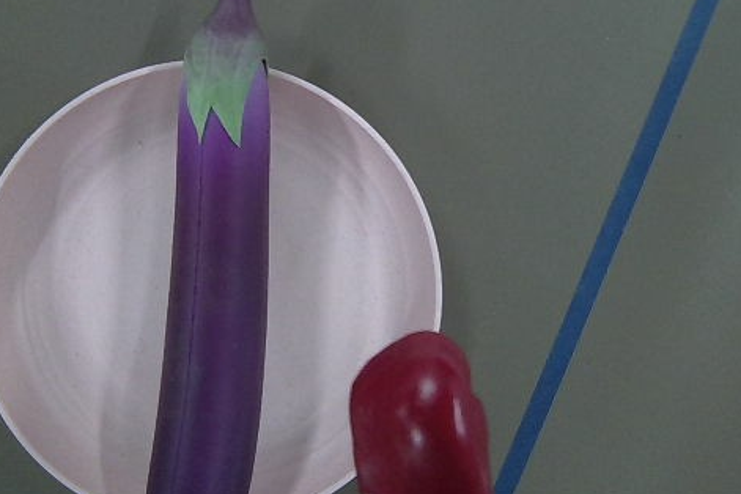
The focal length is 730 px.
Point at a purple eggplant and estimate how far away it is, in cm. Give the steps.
Location: (217, 302)
Edges: (171, 267), (265, 275)
Span in the image = sqrt((265 - 171)^2 + (275 - 267)^2) = 94 px
True span ≈ 3.7 cm
Depth = focal length * true span / span in the image = 730 * 3.7 / 94 = 28.7 cm
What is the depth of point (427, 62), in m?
0.341
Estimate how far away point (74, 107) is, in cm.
30.7
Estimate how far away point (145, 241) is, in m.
0.333
